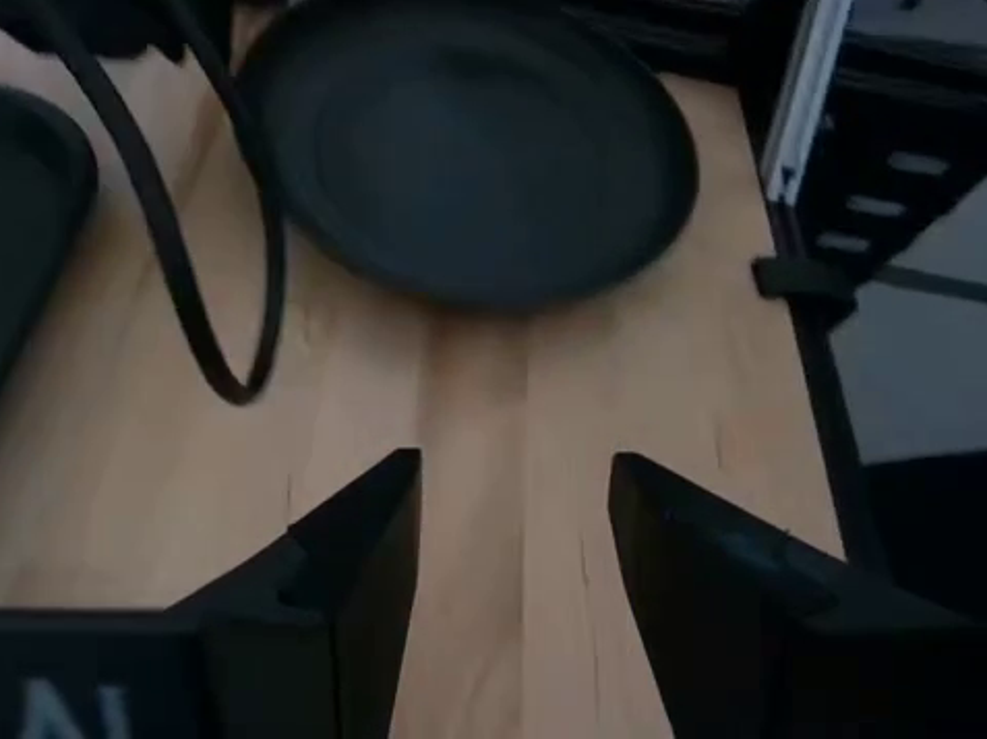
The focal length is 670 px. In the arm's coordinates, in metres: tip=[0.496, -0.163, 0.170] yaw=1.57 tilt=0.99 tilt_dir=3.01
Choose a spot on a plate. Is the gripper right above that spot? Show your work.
Plate: pixel (462, 148)
Spot straight below the gripper: (406, 690)
Gap right in the picture ≈ 0.013 m
Gap up in the picture ≈ 0.278 m
Picture right, in the arm's axes = (cos(yaw), sin(yaw)) = (cos(1.57), sin(1.57)) = (0.001, 1.000)
Picture up, in the arm's axes = (-sin(yaw), cos(yaw)) = (-1.000, 0.001)
Move = gap right × picture right + gap up × picture up = 0.013 × (0.001, 1.000) + 0.278 × (-1.000, 0.001) = (-0.278, 0.013) m
Target = tip + move = (0.496, -0.163) + (-0.278, 0.013) = (0.218, -0.150) m
Distance to move = √((-0.278)² + 0.013²) = 0.278 m
Lined up (within 0.02 m)? 0.278 ≥ 0.02, so no
